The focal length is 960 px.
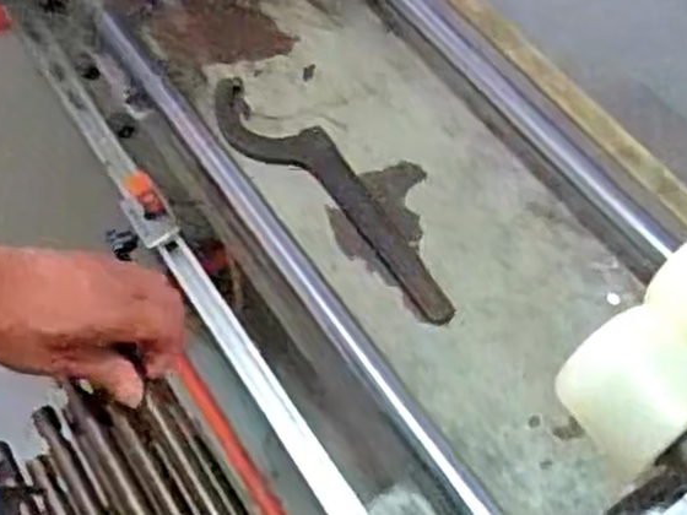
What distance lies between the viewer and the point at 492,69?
867 millimetres

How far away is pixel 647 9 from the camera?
5.882ft

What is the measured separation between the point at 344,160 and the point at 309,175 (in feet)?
0.11

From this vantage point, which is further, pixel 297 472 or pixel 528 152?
pixel 528 152

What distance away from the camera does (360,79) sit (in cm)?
89.2

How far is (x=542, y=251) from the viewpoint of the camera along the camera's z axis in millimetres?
777

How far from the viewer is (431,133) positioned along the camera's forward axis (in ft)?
2.79

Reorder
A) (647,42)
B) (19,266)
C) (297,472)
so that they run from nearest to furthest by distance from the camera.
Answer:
1. (19,266)
2. (297,472)
3. (647,42)

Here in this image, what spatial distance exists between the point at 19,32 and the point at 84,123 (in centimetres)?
13.9

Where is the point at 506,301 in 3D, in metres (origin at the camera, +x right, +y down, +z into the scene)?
(0.129, 0.035, 0.765)

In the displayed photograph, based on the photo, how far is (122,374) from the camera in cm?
60.0

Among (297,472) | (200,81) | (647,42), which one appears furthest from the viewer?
(647,42)

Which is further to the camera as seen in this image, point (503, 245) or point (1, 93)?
point (1, 93)

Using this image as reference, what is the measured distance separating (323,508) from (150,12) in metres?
0.53

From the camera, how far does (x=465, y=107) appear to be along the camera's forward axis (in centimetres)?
85.8

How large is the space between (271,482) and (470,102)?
0.38 m

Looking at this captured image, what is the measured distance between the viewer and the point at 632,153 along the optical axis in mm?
806

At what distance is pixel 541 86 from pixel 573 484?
35.9 cm

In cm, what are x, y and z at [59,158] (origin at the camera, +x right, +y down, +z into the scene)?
(-32.1, -11.1, 108.9)

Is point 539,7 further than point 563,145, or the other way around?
point 539,7

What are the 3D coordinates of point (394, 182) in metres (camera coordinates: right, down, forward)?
(0.044, -0.066, 0.837)

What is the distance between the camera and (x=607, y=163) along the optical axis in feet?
2.64
